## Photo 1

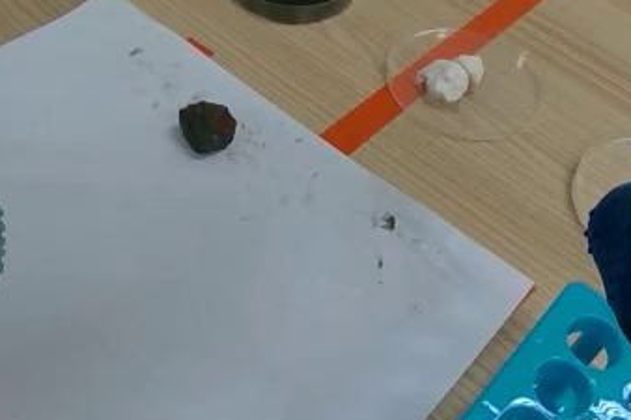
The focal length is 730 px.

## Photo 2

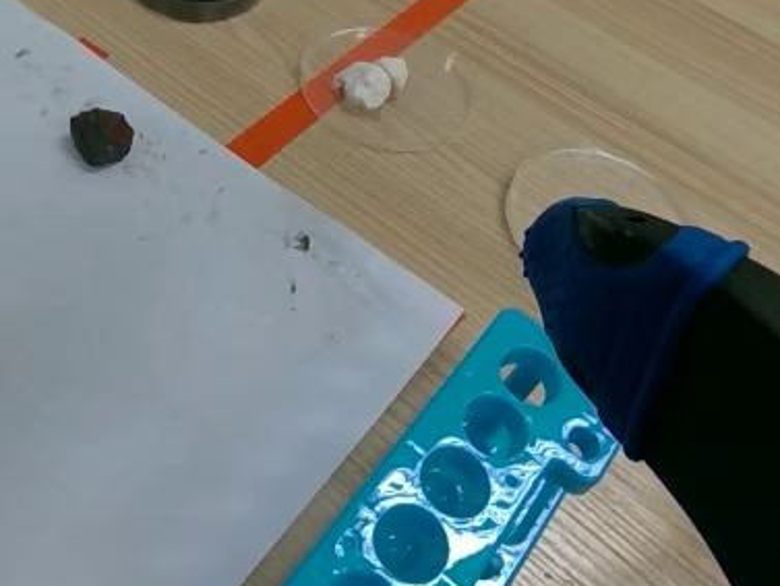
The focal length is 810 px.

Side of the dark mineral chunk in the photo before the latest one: left.
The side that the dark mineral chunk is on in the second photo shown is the left.
